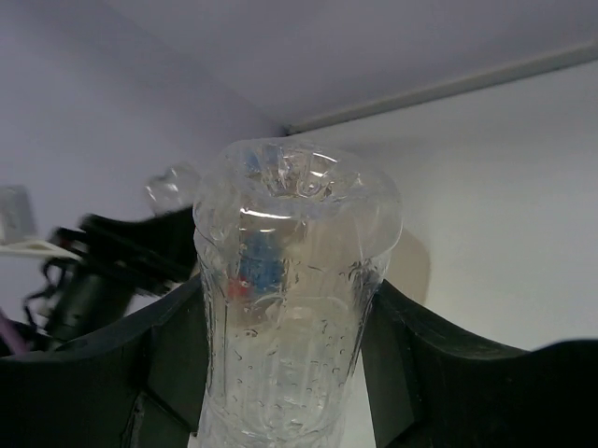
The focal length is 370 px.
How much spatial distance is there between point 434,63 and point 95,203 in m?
0.617

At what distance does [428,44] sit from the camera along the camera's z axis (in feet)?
1.805

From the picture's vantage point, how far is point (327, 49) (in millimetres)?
616

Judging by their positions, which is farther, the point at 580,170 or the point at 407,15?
the point at 407,15

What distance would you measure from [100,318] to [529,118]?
0.561 metres

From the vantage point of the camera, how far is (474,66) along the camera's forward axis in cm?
56.8

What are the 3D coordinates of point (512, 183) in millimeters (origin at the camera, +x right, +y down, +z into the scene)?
(280, -57, 484)

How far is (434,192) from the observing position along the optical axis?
563 millimetres

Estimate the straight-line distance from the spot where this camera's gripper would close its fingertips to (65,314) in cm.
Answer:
23.2

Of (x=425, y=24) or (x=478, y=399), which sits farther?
(x=425, y=24)

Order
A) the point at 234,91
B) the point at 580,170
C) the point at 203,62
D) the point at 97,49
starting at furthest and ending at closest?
1. the point at 234,91
2. the point at 203,62
3. the point at 97,49
4. the point at 580,170

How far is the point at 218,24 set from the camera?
627 mm

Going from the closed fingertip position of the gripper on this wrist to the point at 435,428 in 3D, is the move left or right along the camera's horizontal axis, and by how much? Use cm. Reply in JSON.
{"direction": "right", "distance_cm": 2.9}

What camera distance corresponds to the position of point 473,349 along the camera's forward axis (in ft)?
0.215

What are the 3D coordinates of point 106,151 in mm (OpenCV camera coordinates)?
(-347, -135, 656)

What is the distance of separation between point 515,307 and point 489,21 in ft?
1.227

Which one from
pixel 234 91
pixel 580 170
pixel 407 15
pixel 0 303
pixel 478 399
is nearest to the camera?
pixel 478 399

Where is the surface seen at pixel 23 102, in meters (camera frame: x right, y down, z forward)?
(-0.434, -0.195, 0.572)

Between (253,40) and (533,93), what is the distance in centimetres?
45.0

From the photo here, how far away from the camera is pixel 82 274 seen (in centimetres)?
29.7

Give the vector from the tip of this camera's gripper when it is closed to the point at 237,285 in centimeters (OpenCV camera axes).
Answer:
(-2.7, 1.0, 3.8)

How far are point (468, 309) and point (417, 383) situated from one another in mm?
450

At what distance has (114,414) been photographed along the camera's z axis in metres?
0.063

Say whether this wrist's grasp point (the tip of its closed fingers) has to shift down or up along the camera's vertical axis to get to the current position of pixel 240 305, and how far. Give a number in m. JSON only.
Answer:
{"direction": "down", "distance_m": 0.021}

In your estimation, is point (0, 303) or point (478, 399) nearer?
point (478, 399)

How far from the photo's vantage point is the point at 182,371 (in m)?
0.098

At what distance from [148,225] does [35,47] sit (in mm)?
492
